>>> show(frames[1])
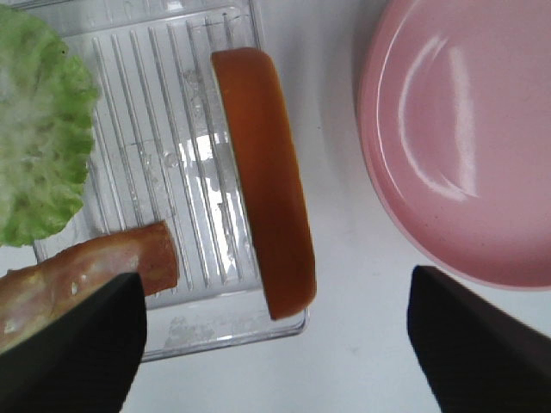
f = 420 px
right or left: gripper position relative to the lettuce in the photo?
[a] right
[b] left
a

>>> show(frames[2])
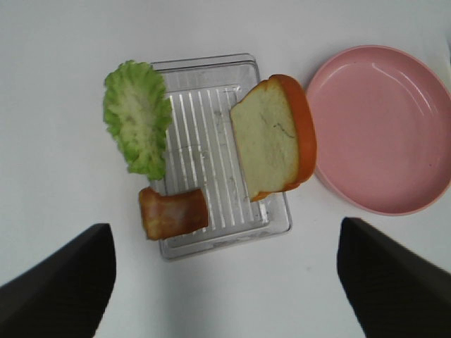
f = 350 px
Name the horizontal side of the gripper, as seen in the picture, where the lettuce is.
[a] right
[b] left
b

